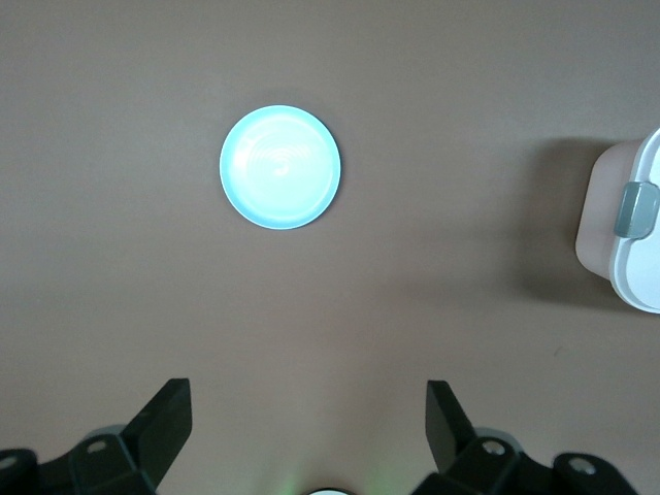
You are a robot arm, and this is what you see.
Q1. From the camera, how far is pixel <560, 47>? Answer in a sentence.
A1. Pixel <560, 47> sits 570 mm from the camera.

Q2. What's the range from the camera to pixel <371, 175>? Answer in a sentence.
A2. Pixel <371, 175> sits 617 mm from the camera.

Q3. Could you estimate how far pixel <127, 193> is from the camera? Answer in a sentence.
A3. Seen from the camera, pixel <127, 193> lies at a depth of 643 mm.

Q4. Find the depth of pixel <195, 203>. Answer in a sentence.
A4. Pixel <195, 203> appears at a camera distance of 640 mm.

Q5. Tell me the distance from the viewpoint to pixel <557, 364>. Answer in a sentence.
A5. Pixel <557, 364> appears at a camera distance of 655 mm.

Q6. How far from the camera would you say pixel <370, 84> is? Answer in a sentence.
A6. From the lens, pixel <370, 84> is about 593 mm away.

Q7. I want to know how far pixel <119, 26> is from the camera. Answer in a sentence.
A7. The camera sees pixel <119, 26> at a depth of 598 mm.

